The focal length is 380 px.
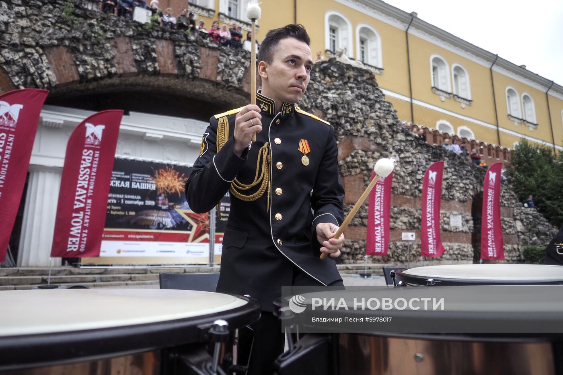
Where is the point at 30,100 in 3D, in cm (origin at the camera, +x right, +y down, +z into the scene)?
(-391, -135, 598)

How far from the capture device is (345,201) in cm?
1016

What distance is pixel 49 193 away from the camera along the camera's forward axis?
8617 millimetres

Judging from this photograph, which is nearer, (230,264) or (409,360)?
(409,360)

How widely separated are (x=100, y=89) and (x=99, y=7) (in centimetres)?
185

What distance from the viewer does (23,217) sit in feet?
29.1

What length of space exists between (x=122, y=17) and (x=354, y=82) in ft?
22.2

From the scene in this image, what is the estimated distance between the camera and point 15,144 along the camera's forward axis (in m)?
5.86

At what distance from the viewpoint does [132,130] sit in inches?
363

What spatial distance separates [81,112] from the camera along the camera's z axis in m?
8.97

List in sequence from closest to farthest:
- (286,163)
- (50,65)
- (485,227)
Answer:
(286,163), (50,65), (485,227)

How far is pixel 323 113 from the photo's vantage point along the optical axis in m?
10.8

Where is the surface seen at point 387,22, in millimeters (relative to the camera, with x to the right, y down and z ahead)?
(5770, -8965, 20875)

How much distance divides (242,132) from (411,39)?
76.4ft

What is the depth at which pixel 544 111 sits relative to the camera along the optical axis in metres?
29.2

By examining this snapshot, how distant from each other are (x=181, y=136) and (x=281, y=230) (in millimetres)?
8712

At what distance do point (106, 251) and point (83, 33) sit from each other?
4585mm

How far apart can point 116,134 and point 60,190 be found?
4.32ft

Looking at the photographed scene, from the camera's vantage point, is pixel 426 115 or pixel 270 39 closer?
pixel 270 39

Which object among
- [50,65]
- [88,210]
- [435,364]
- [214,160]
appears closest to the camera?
[435,364]

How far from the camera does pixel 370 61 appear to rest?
66.5ft

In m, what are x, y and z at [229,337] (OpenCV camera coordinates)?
(-0.11, 0.30, 0.77)

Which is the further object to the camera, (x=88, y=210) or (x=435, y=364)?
(x=88, y=210)
